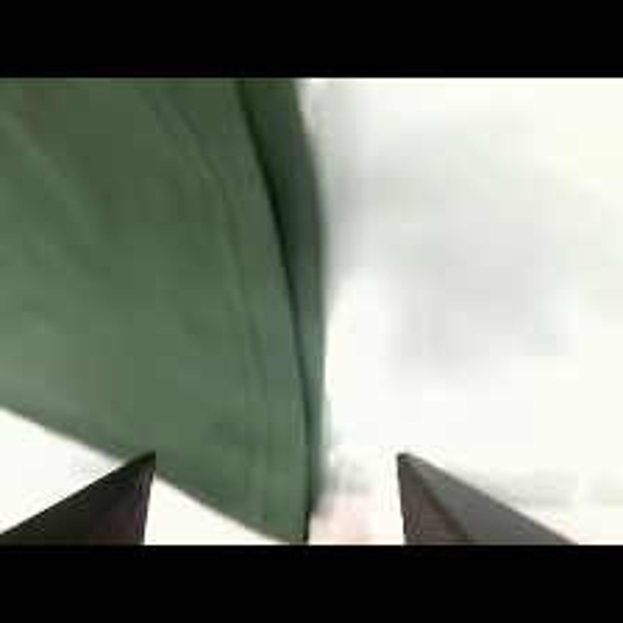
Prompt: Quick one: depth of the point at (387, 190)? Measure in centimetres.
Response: Around 15.7 cm

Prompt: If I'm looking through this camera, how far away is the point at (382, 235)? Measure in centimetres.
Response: Around 16.5 cm

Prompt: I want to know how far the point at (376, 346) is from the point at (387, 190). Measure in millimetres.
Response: Around 49 mm

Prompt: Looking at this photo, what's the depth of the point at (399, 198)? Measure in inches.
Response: Around 6.2 in

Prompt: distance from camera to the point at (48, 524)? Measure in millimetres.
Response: Around 140 mm

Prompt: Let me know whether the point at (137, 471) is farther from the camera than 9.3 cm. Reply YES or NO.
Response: YES

